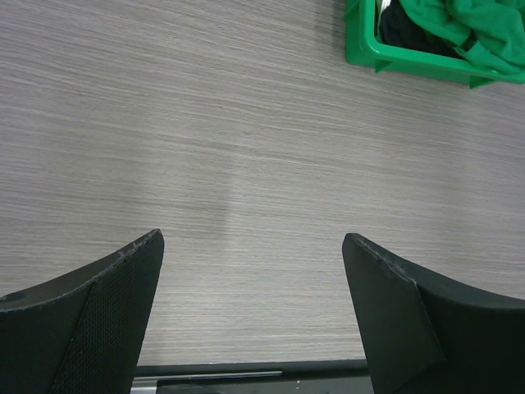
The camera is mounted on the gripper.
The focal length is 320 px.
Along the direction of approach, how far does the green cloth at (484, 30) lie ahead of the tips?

10.7 inches.

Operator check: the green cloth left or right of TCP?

Right.

